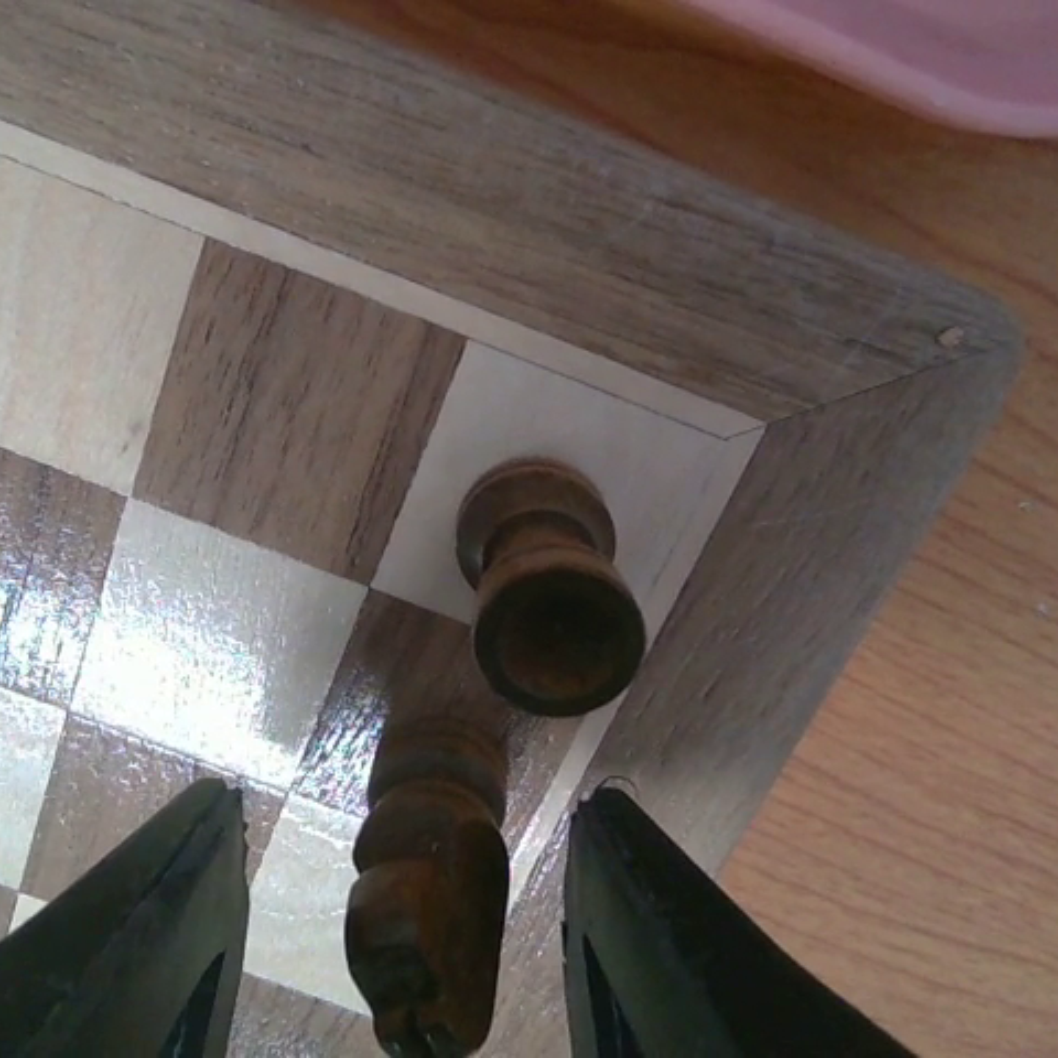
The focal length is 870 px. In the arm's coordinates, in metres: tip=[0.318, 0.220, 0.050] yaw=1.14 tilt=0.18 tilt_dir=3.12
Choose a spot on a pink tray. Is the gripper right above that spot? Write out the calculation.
Pink tray: at (1012, 67)
Spot straight below the gripper: (414, 833)
Gap right in the picture ≈ 0.065 m
Gap up in the picture ≈ 0.082 m
Picture right, in the arm's axes = (cos(yaw), sin(yaw)) = (cos(1.14), sin(1.14)) = (0.418, 0.909)
Picture up, in the arm's axes = (-sin(yaw), cos(yaw)) = (-0.909, 0.418)
Move = gap right × picture right + gap up × picture up = 0.065 × (0.418, 0.909) + 0.082 × (-0.909, 0.418) = (-0.047, 0.093) m
Goal = tip + move = (0.318, 0.220) + (-0.047, 0.093) = (0.271, 0.313) m
Length of the move = √((-0.047)² + 0.093²) = 0.104 m
Lined up (within 0.02 m)? 0.104 ≥ 0.02, so no
